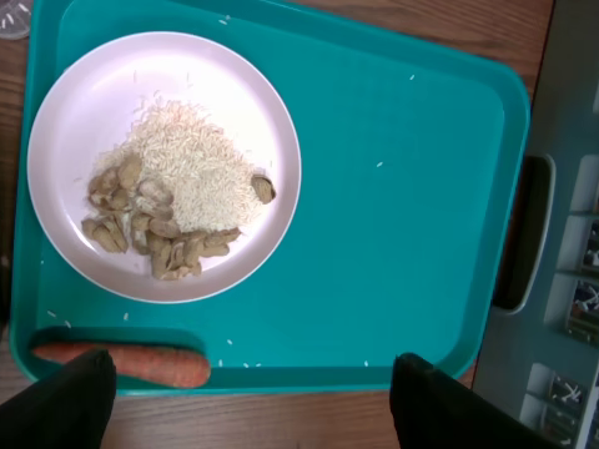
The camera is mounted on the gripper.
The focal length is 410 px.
Query: If the gripper's fingertips can go 43 centimeters, is the tray at (368, 291) too far away to reach in a straight line?
Result: No
Query: So if the white plate at (169, 66) were to go to where the tray at (368, 291) is, what's that move in the camera's left/right, up/down and forward/back? Measure in centimetres.
Result: 16.2 centimeters right, 16.9 centimeters down and 8.5 centimeters forward
